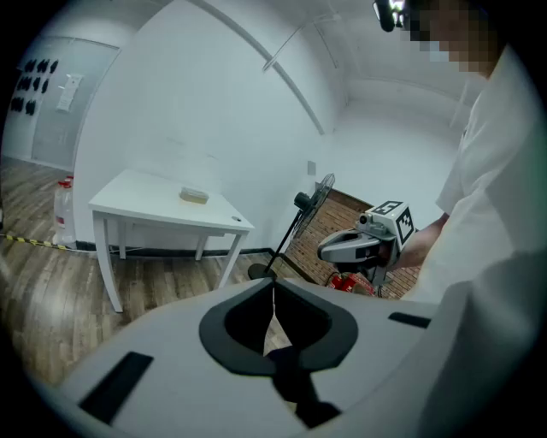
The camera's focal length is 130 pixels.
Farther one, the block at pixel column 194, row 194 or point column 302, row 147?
point column 302, row 147
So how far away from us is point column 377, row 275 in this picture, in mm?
around 184 mm
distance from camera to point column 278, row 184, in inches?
around 63.3 in
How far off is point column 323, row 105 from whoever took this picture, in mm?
around 1324 mm
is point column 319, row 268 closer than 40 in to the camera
no
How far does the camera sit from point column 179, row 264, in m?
around 1.193 m
